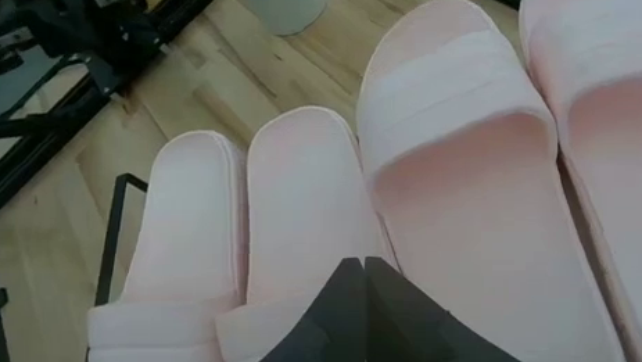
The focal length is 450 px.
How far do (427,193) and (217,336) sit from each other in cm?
12.9

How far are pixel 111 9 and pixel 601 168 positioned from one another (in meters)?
0.52

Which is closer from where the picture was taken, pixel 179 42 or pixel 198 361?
pixel 198 361

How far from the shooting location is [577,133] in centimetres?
21.4

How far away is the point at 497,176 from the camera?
0.716 feet

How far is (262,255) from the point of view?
249mm

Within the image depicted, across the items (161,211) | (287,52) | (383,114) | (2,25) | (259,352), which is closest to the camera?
(259,352)

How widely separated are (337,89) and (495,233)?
35.5cm

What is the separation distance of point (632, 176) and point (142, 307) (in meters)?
0.25

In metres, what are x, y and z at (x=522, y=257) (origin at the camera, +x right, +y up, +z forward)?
(0.092, -0.035, 0.204)

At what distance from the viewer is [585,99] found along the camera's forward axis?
0.22 metres

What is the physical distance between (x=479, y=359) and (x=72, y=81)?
86.8 centimetres

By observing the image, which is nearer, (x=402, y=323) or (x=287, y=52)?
(x=402, y=323)

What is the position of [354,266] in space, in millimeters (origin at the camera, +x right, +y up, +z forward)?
(7, -19, 99)

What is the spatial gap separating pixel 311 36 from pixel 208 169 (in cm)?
34.3

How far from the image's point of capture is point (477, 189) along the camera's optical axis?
221 mm

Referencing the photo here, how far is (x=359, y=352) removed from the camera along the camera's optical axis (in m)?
0.06

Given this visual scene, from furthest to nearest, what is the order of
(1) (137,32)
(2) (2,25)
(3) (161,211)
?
(1) (137,32) → (2) (2,25) → (3) (161,211)

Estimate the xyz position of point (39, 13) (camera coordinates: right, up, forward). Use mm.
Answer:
(-283, 169, 455)

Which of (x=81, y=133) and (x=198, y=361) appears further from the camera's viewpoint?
(x=81, y=133)

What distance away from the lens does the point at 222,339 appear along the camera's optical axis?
21.8cm

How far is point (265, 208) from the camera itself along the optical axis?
0.27 metres

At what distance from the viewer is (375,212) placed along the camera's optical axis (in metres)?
0.24
